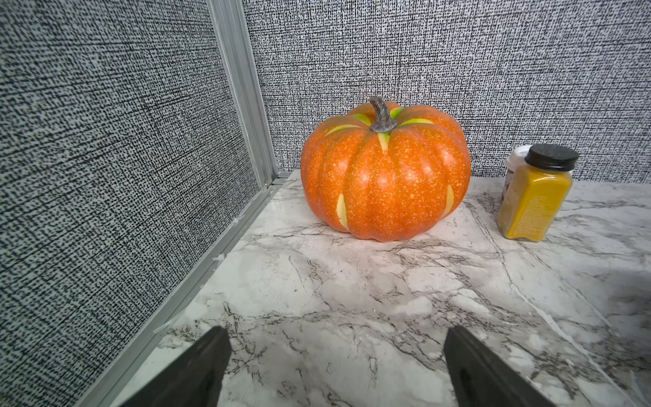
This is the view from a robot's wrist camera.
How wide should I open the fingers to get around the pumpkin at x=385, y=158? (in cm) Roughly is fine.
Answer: 19cm
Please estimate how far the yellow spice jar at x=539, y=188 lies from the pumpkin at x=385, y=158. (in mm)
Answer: 172mm
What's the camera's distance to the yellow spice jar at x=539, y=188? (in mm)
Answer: 247mm
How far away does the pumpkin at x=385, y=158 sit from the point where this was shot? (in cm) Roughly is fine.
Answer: 23cm
